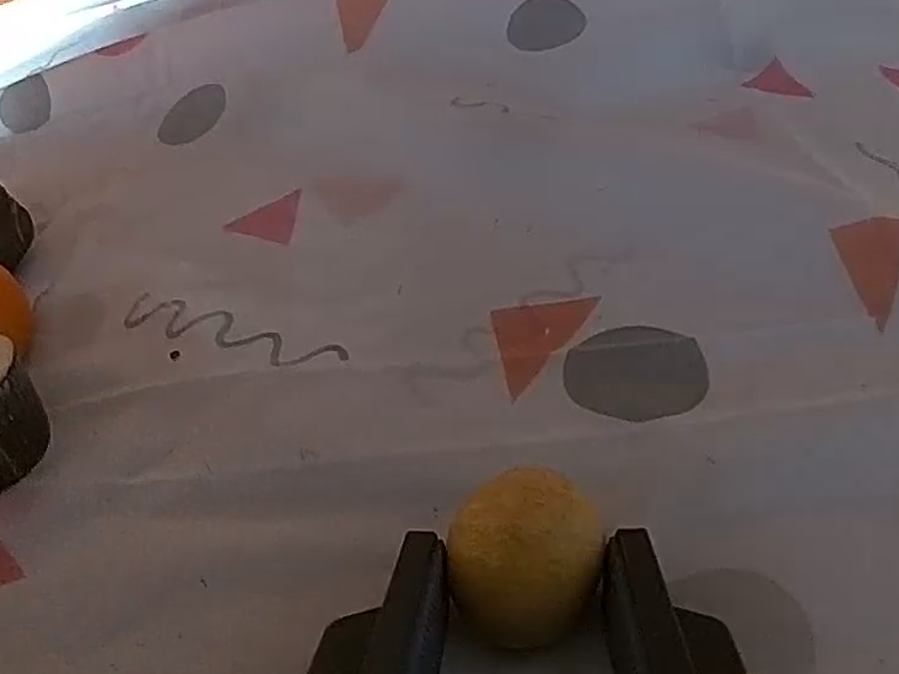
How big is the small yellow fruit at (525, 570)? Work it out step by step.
Physical size: about 3.0 cm
Edges: (525, 467), (525, 651)
Size in pixels = 651 - 467 = 184 px
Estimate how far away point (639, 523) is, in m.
0.131
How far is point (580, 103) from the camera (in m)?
0.240
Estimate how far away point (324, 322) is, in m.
0.176
